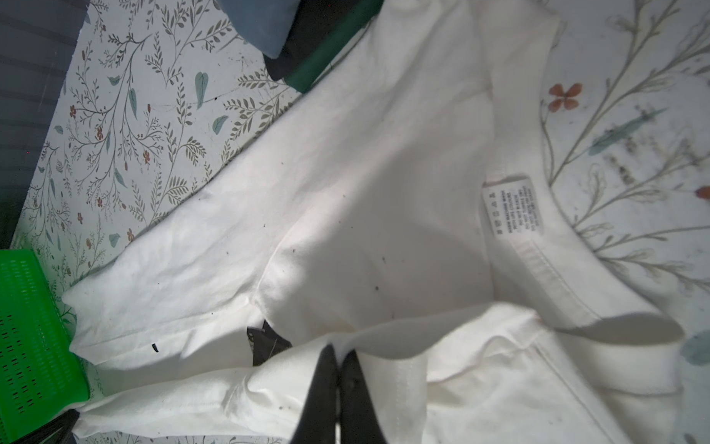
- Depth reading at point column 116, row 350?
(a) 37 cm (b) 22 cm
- (a)
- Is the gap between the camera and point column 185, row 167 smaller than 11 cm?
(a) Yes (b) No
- (b)
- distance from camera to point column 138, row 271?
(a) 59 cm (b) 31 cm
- (b)
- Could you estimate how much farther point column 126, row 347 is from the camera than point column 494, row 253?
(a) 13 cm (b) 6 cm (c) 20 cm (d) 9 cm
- (c)
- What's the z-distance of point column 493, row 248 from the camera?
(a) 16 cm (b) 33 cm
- (a)
